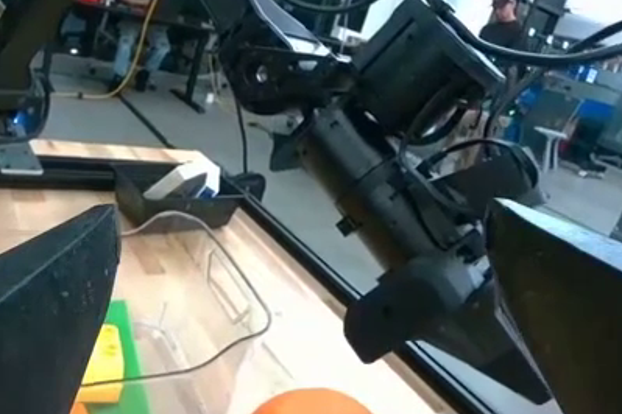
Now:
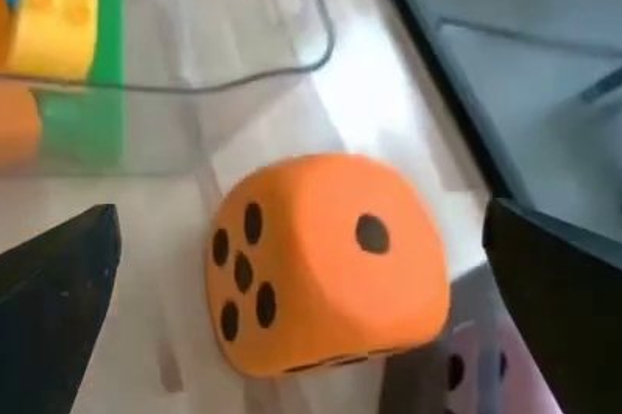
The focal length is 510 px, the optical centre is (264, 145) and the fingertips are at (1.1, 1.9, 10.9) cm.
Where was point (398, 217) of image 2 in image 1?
out of view
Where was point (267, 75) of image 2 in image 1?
[231, 346]
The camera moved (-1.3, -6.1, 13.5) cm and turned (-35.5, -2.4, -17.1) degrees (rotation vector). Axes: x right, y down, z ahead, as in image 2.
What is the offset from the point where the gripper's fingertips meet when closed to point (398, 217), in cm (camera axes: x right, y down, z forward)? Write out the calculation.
In image 1: out of view, so can't triangulate
Estimated depth ≈ 21.7 cm
Right of the camera = (x - centre x) × depth / focal length = (398 - 264) × 21.7 / 510 = 5.7 cm
Down from the camera = (y - centre y) × depth / focal length = (217 - 145) × 21.7 / 510 = 3.1 cm
From the fingertips = (right, down, depth) - fingertips = (5.7, 3.1, 21.7) - (1.1, 1.9, 10.9) = (4.6, 1.2, 10.8) cm
Would the fingertips close on that exact spot? no
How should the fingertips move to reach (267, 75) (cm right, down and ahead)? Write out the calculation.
In image 1: (231, 346)
Lens distortion: small
Without the rotation = (231, 346) rotated by (35.5, 2.4, 17.1) degrees = (245, 8)
Disparity in y = 8 - 75 = -67 px
Pixels from centre = 8 - 145 = -137 px
Depth = (focal length × move down - pixels from centre × move ahead) / disparity = (510 × (-6.1) - (-137) × 13.5) / (-67) = (-3111 - (-1849.5)) / (-67) = -1261.5 / (-67) = 18.8 cm
Right of the camera = (x - centre x) × depth / focal length = (267 - 264) × 18.8 / 510 = 0.1 cm
Down from the camera = (y - centre y) × depth / focal length = (75 - 145) × 18.8 / 510 = -2.6 cm
From the fingertips = (right, down, depth) - fingertips = (0.1, -2.6, 18.8) - (1.1, 1.9, 10.9) = (-1.0, -4.5, 7.9) cm
Would the fingertips close on that exact spot? no
